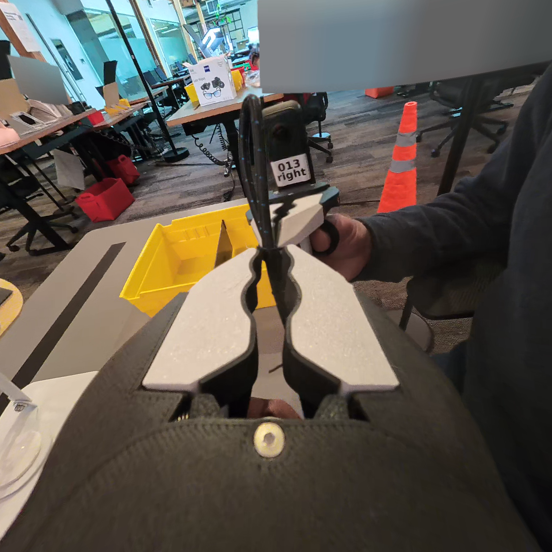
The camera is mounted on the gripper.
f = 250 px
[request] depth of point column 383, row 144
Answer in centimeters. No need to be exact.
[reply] 253 centimeters
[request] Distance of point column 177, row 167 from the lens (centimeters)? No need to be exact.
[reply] 331 centimeters
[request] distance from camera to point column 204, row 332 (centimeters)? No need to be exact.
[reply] 8 centimeters
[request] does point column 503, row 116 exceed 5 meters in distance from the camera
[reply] no
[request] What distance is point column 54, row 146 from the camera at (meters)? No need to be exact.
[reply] 1.97 meters
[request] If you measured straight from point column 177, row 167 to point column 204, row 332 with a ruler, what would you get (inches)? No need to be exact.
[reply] 150 inches
